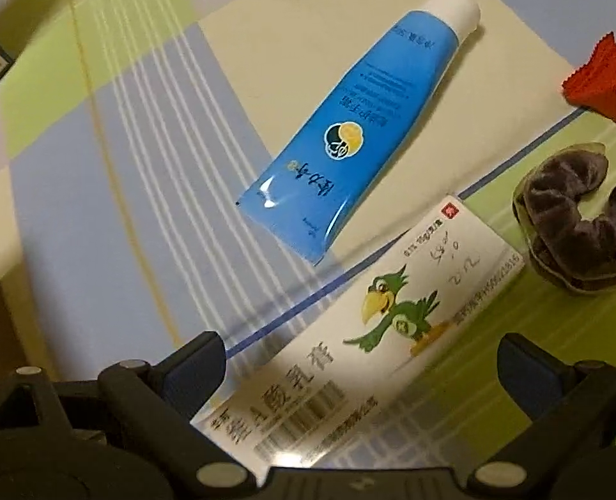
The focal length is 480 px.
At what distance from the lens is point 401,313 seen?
0.16 metres

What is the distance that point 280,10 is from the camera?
24.0 cm

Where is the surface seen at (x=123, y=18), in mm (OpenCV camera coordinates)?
(-125, -147, 268)

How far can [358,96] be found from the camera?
202 mm

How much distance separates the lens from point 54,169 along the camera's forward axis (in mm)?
241

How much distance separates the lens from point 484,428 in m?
0.16

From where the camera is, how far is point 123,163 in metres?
0.23

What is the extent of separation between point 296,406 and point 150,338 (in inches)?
3.16

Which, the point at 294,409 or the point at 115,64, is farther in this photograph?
the point at 115,64

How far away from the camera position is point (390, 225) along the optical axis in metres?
0.19

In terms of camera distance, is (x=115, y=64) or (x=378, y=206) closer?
(x=378, y=206)

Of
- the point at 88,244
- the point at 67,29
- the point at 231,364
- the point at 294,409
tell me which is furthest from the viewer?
the point at 67,29

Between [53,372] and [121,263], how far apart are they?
2.61 inches

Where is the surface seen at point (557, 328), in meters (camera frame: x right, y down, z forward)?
(0.097, 0.032, 0.167)

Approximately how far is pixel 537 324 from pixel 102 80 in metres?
0.26

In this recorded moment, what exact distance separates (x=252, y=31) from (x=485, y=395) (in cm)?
21.3

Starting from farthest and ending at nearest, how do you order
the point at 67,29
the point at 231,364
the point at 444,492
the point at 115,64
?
1. the point at 67,29
2. the point at 115,64
3. the point at 231,364
4. the point at 444,492

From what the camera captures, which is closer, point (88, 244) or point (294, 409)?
point (294, 409)

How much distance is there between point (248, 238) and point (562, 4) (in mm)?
207

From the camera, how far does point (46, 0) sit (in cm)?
29.9

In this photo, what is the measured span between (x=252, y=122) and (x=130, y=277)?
93 mm

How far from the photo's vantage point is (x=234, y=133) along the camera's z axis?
0.22 meters

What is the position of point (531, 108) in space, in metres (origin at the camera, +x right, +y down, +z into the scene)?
(0.102, -0.065, 0.194)
